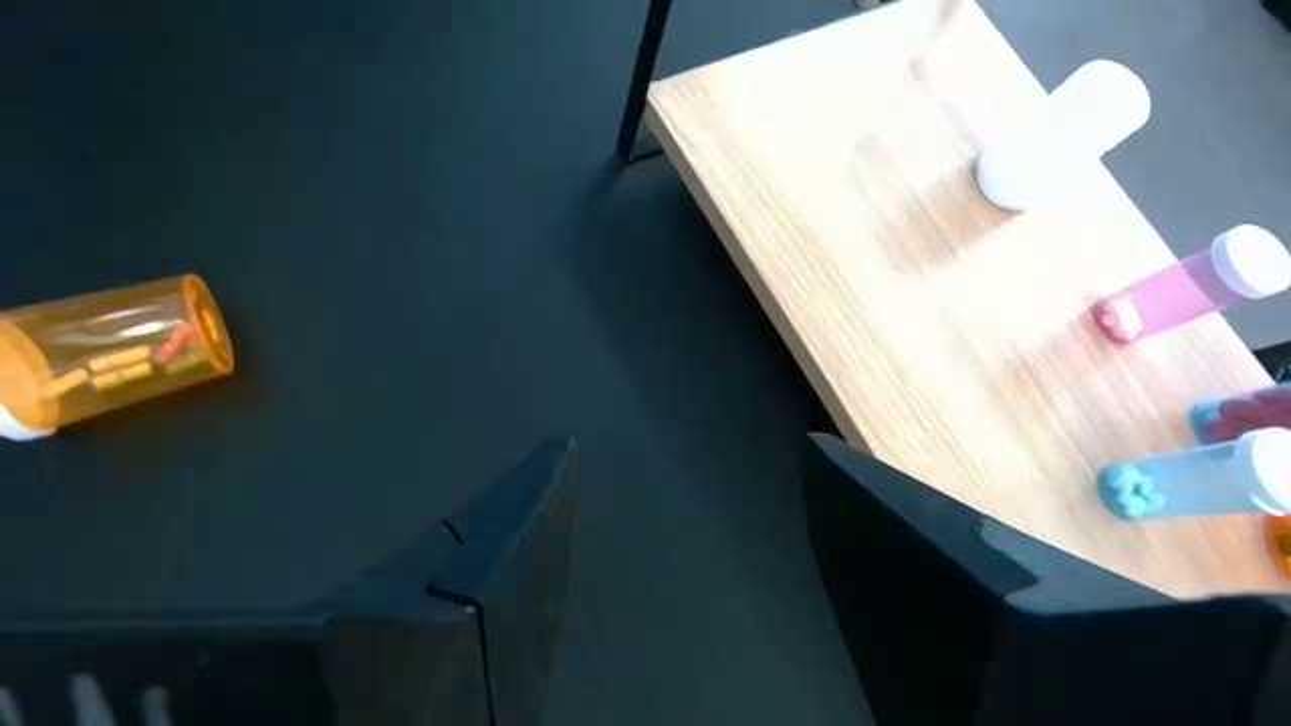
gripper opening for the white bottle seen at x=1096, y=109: 1.3 inches
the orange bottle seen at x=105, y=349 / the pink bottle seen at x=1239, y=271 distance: 15.7 inches
